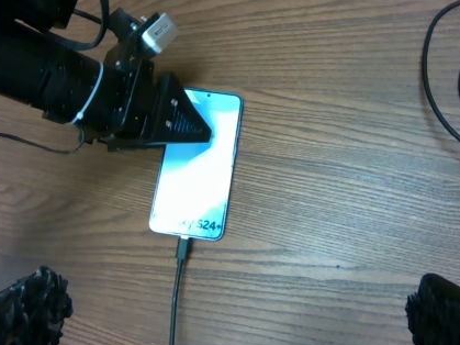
The gap from the gripper tips to the phone is around 0.282 metres.
